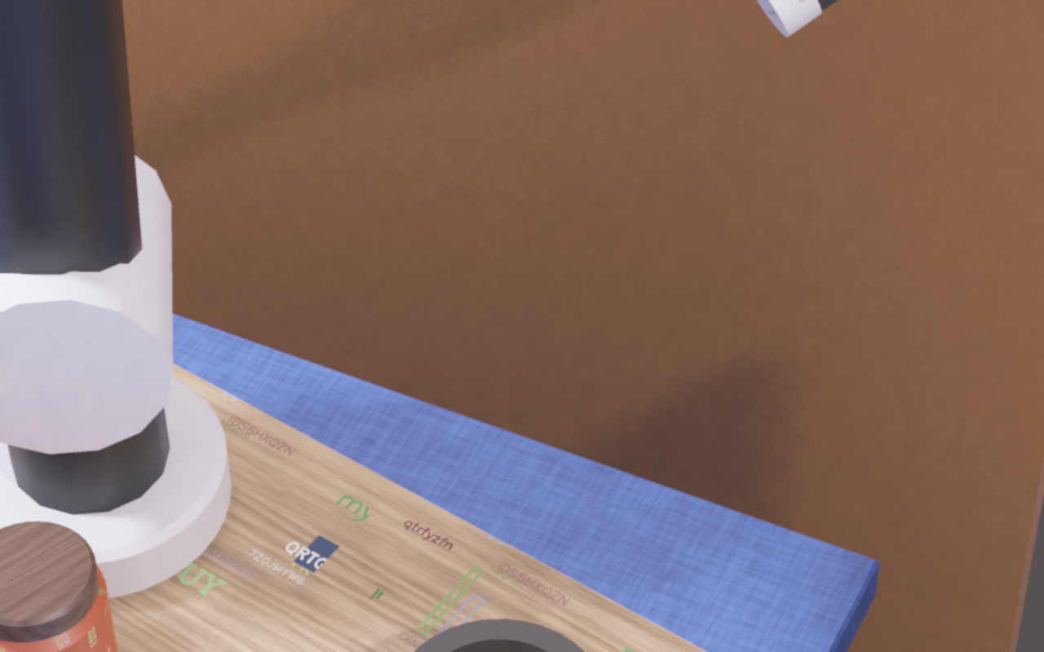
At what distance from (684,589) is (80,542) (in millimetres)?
309

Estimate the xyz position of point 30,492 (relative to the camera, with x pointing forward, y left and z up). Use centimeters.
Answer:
(142.1, 23.9, -8.1)

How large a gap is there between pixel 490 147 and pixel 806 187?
0.21 meters

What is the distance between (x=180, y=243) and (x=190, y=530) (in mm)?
631

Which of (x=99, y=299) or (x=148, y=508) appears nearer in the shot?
(x=99, y=299)

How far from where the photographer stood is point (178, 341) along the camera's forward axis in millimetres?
1547

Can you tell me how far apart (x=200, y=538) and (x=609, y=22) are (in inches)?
17.42

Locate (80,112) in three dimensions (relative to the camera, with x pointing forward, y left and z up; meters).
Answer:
(1.241, 0.187, 0.090)

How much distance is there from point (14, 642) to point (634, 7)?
60.0cm

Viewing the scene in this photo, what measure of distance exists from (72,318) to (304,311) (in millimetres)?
720

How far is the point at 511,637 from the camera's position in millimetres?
1346

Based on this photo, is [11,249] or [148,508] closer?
[11,249]

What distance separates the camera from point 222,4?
6.048 ft

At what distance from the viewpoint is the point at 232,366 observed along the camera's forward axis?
1534 mm

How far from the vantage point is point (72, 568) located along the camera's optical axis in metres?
1.28

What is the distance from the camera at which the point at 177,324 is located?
1556 millimetres

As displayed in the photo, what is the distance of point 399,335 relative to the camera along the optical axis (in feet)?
6.52

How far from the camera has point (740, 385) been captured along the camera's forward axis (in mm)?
1866

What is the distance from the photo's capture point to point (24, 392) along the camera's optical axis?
132.9 centimetres

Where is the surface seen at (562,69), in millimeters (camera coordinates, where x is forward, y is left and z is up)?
(1747, -24, 153)

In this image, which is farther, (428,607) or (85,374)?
(428,607)
